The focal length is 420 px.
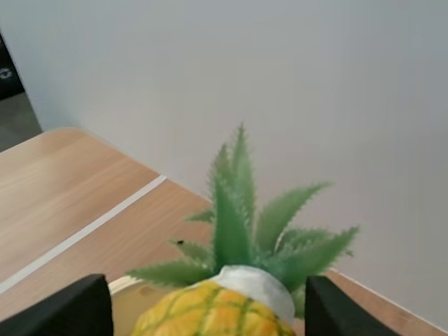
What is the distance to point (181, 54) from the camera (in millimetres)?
424

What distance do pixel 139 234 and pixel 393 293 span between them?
0.936ft

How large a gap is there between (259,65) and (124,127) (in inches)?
10.81

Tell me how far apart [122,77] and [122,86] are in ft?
0.05

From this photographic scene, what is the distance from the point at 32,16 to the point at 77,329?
0.59 m

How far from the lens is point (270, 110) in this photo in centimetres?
38.2

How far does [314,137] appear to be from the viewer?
1.187ft

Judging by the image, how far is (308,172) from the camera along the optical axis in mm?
388

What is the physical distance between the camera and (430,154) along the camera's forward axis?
0.30 meters

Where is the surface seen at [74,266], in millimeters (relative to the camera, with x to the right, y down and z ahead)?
(-158, 105, 447)

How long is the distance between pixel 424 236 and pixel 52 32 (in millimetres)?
520

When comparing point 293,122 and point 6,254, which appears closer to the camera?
point 293,122

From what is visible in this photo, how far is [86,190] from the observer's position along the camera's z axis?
0.55m

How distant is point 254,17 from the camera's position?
339 mm

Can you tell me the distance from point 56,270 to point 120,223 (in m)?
0.09

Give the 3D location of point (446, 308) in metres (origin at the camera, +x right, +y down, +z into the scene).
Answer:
(0.204, 0.128, 0.359)

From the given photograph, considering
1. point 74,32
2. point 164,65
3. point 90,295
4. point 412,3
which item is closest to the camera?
point 90,295

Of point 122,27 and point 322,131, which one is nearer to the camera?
point 322,131

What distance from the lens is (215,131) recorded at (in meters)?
0.45

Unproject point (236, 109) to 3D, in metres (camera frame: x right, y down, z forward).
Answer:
(0.013, -0.058, 0.412)

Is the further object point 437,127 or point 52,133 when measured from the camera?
point 52,133

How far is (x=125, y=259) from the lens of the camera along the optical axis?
455 mm

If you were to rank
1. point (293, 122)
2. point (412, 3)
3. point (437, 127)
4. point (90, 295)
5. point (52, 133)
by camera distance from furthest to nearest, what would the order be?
1. point (52, 133)
2. point (293, 122)
3. point (437, 127)
4. point (412, 3)
5. point (90, 295)
